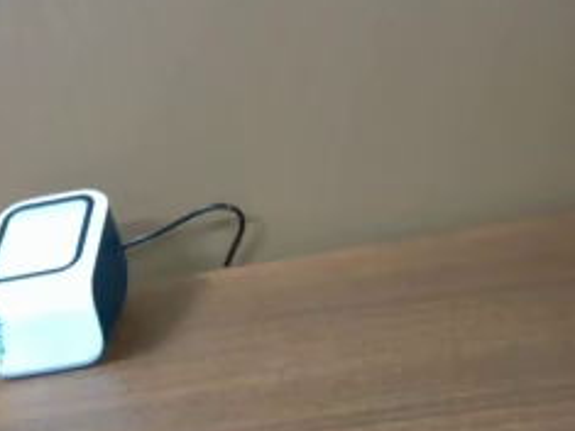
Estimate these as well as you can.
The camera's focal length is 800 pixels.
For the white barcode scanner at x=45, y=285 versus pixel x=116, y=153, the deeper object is pixel x=116, y=153.
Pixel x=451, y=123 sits 604 mm from the camera.
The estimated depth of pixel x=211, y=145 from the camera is 630 mm.
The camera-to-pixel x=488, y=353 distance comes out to 453 mm.
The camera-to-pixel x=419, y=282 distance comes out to 555 mm.
